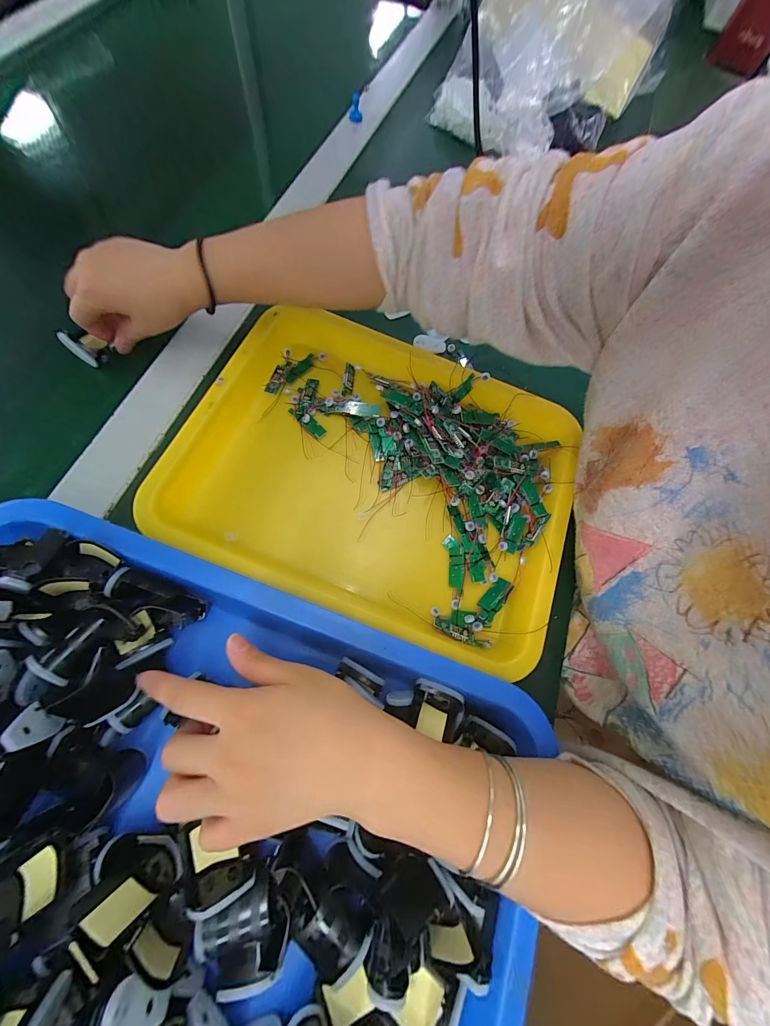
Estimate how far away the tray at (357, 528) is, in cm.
30.6
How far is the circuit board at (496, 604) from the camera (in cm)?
29.1
